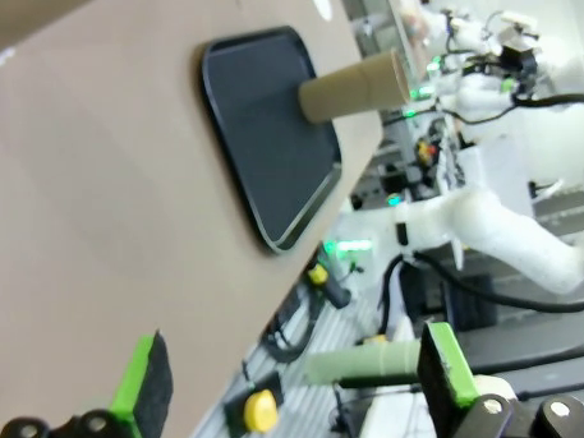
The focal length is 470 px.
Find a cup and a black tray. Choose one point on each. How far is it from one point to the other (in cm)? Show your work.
Cup: at (373, 83), depth ≈ 63.7 cm
Black tray: at (283, 158), depth ≈ 61.5 cm
Gap across the image ≈ 17.0 cm
Depth gap = 63.7 − 61.5 = 2.2 cm
Straight-line distance = √(gap across the image² + depth gap²) = √(17.0² + 2.2²) = 17.1 cm
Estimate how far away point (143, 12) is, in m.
0.425
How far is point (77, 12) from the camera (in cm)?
34.9
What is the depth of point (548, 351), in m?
3.129
